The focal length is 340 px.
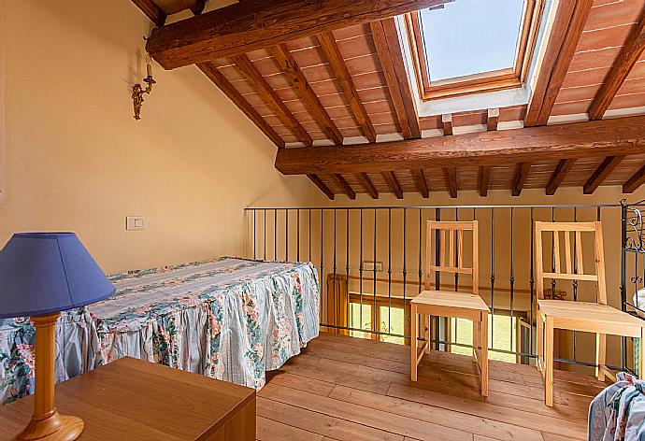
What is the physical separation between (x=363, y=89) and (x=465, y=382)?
2472 mm

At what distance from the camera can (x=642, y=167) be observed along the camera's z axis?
3711 mm

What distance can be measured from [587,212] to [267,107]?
14.0ft

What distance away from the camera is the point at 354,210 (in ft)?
18.0

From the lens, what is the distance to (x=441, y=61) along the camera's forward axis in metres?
3.08

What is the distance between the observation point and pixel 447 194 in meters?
5.05

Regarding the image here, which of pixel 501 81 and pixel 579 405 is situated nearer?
pixel 579 405

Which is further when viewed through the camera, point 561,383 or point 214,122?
point 214,122

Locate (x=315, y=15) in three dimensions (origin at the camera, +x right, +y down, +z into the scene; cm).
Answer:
(-4, -123, 203)

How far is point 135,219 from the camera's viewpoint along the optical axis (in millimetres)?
2461

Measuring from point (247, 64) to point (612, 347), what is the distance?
18.2 feet

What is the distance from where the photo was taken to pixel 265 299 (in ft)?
7.18

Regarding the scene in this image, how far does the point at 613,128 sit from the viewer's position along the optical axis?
294 centimetres

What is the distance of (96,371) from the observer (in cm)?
109

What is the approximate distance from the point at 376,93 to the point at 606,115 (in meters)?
2.03

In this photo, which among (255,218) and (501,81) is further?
(255,218)

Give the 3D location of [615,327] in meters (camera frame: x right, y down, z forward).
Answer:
(1.58, 0.58, 1.82)

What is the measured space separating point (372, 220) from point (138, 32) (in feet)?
12.9

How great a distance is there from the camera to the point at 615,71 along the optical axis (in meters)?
2.48

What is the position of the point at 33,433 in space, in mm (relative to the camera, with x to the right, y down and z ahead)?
(-623, 458, 727)

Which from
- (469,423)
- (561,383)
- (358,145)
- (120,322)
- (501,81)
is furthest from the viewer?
(358,145)

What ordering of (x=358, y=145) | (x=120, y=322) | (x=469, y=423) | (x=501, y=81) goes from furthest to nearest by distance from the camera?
(x=358, y=145) > (x=501, y=81) > (x=469, y=423) > (x=120, y=322)

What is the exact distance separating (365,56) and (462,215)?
10.5ft
